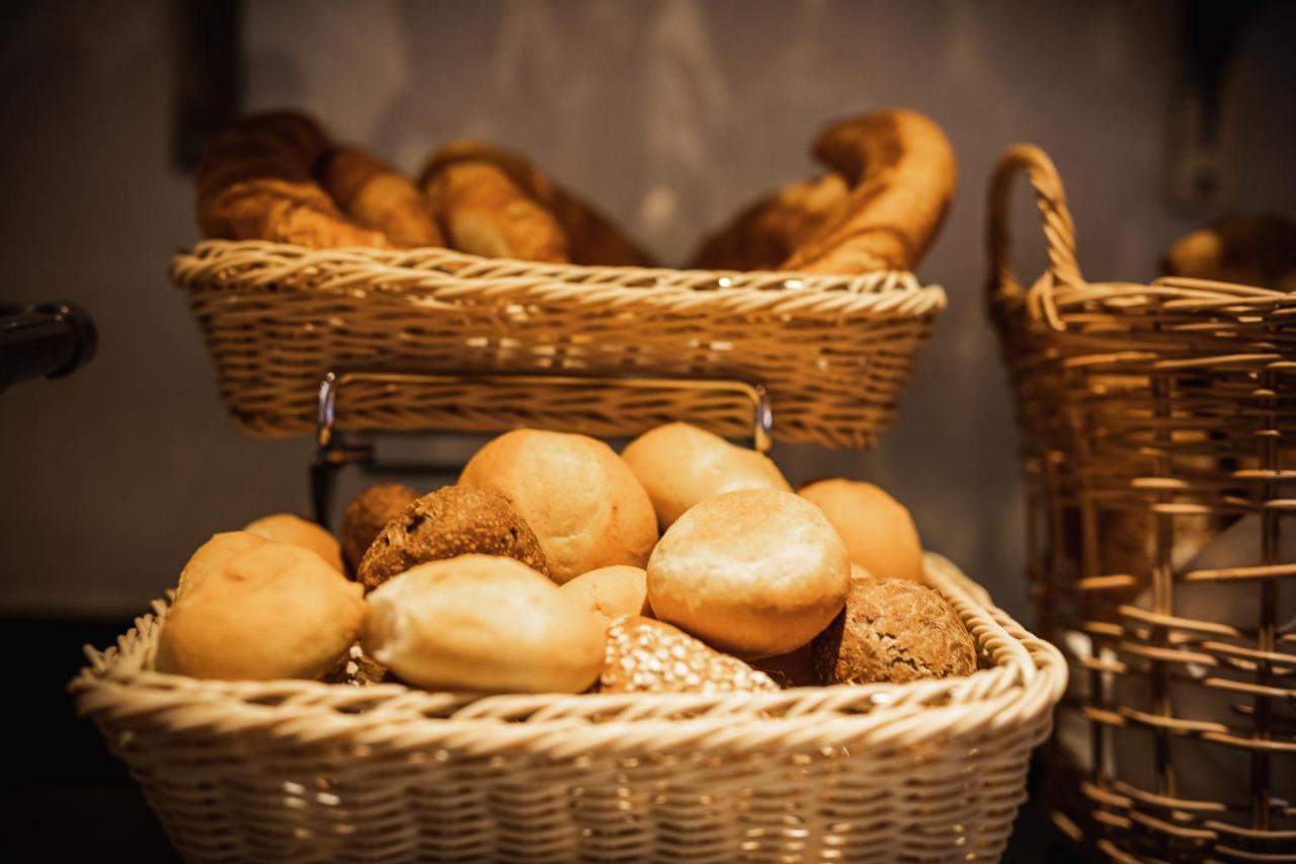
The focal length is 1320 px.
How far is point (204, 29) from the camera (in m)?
0.971
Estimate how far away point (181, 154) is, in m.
1.004
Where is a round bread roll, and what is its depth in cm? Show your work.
Location: (482, 628)
Opposite edges: (369, 615), (601, 643)
Span in the image = √((601 − 369)² + (643 − 615)²) = 234 px
Actual span ≈ 9.2 cm
Distance = focal length × actual span ÷ span in the image = 1320 × 9.2 ÷ 234 = 51.9 cm
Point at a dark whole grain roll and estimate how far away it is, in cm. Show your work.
Location: (450, 535)
Opposite edges: (365, 553), (529, 526)
Span in the image = √((529 − 365)² + (553 − 526)²) = 166 px
Actual span ≈ 7.5 cm
Distance = focal length × actual span ÷ span in the image = 1320 × 7.5 ÷ 166 = 59.6 cm
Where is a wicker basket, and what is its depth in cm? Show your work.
Location: (550, 333)
Opposite edges: (197, 318), (912, 355)
Span in the image = √((912 − 197)² + (355 − 318)²) = 716 px
Actual span ≈ 39.6 cm
Distance = focal length × actual span ÷ span in the image = 1320 × 39.6 ÷ 716 = 73.0 cm
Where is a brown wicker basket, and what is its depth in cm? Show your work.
Location: (584, 766)
Opposite edges: (134, 766), (1028, 758)
Span in the image = √((1028 − 134)² + (766 − 758)²) = 894 px
Actual span ≈ 34.9 cm
Distance = focal length × actual span ÷ span in the image = 1320 × 34.9 ÷ 894 = 51.5 cm
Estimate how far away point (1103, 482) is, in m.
0.729
